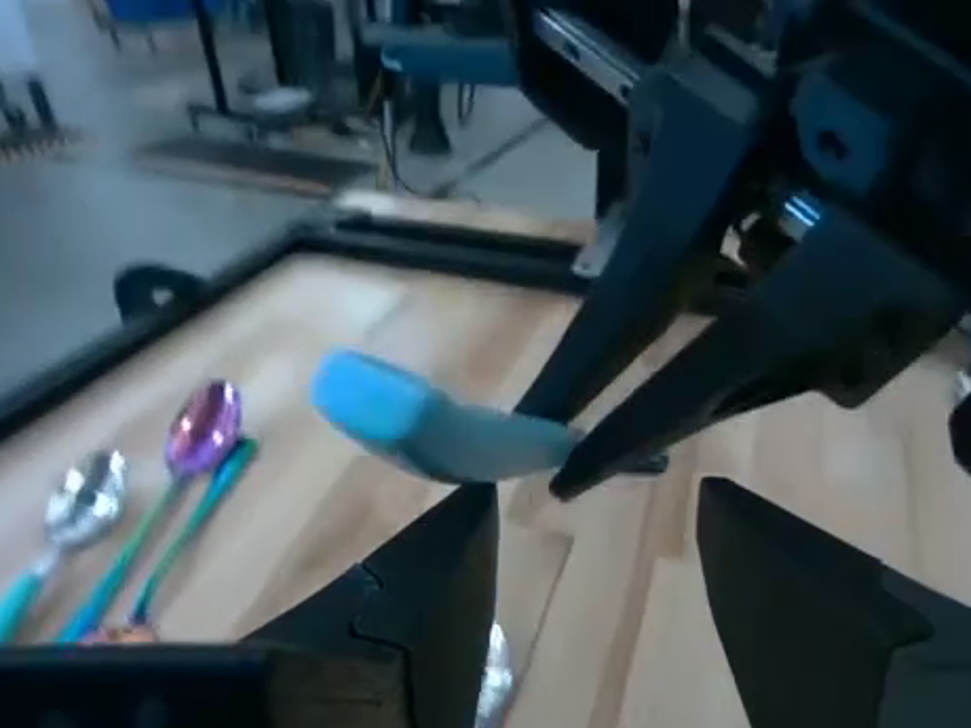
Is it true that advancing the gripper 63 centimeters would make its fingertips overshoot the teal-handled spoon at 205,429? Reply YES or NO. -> YES
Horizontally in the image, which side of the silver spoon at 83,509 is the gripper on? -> right
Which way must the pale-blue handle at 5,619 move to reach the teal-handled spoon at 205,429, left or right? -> right
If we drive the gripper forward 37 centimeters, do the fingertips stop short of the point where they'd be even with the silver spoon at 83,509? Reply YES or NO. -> NO
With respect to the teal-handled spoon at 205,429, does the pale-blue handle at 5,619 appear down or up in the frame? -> down
